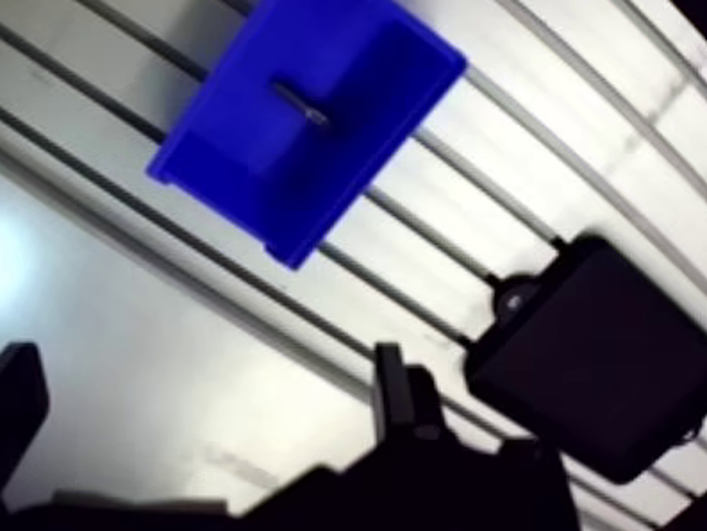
What's the camera depth reading for the bin at (268, 176)? Answer in a sentence.
=> Relative to the camera, the bin at (268, 176) sits at a depth of 43.0 centimeters.
What depth does the camera see the tray at (606, 354) at? Answer in a sentence.
=> Along the camera's viewing axis, the tray at (606, 354) is 49.3 centimeters out.
What distance separates the bin at (268, 176) from the tray at (606, 354)? Answer in a sentence.
=> The tray at (606, 354) lies at a distance from the bin at (268, 176) of about 28.2 centimeters.
what depth is point (515, 63) at
Answer in a sentence.
=> The depth of point (515, 63) is 40.1 centimeters.
Which one is farther, camera-wise: point (681, 483) or point (372, 101)? Answer in a sentence.
=> Of point (681, 483) and point (372, 101), the more distant from the viewpoint is point (681, 483).
